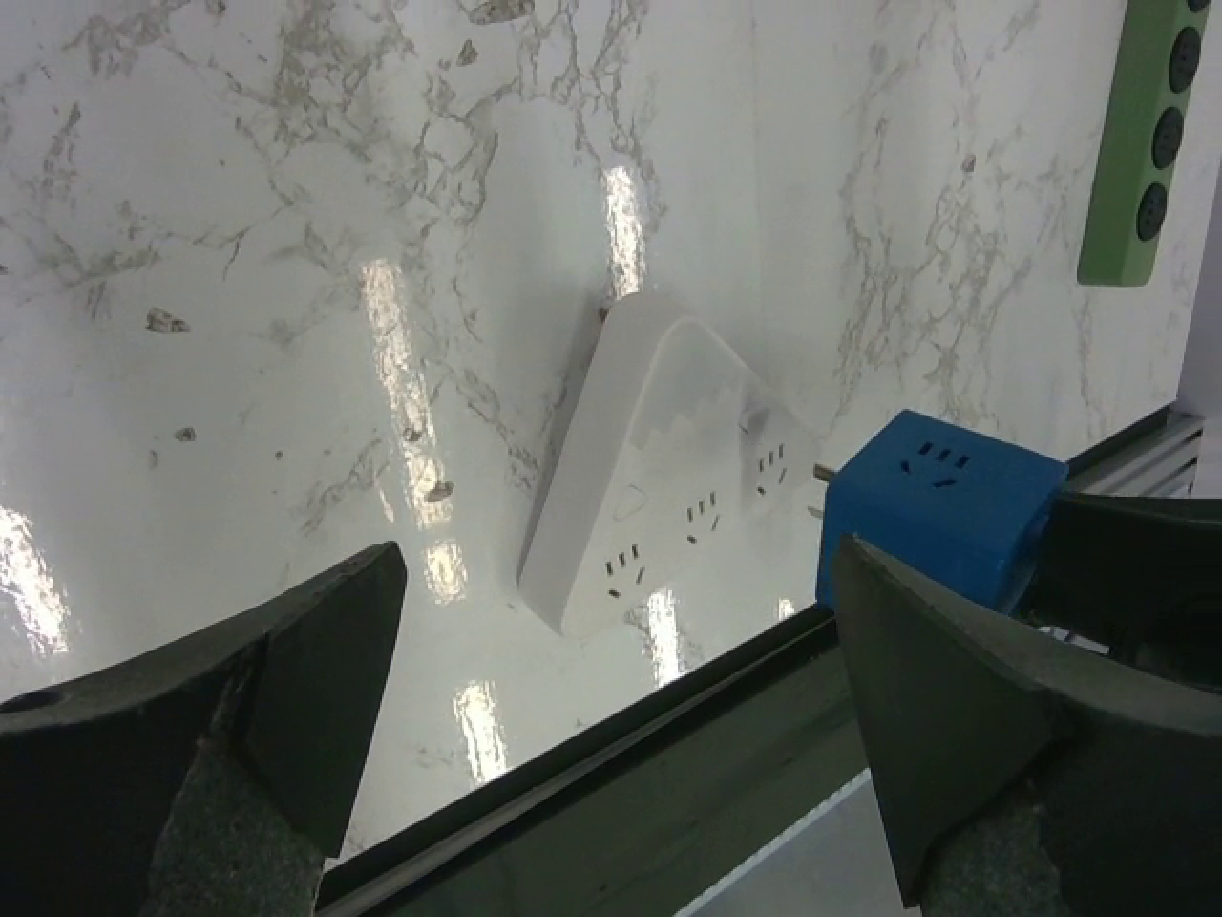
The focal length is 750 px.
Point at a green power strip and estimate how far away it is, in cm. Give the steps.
Location: (1159, 39)
Edge pixels: (1104, 134), (1179, 148)
Size in the image = √((1179 − 1104)² + (148 − 134)²) = 76 px
True size ≈ 5.0 cm
Distance from the camera = focal length × true size / size in the image = 750 × 5.0 / 76 = 49.3 cm
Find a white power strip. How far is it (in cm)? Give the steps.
Location: (680, 447)
Edge pixels: (522, 571), (743, 363)
Size in the image = √((743 − 522)² + (571 − 363)²) = 303 px
True size ≈ 12.1 cm
Distance from the camera = focal length × true size / size in the image = 750 × 12.1 / 303 = 30.0 cm
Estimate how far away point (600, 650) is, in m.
0.345
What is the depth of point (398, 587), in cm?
14.5
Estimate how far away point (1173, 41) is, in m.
0.450
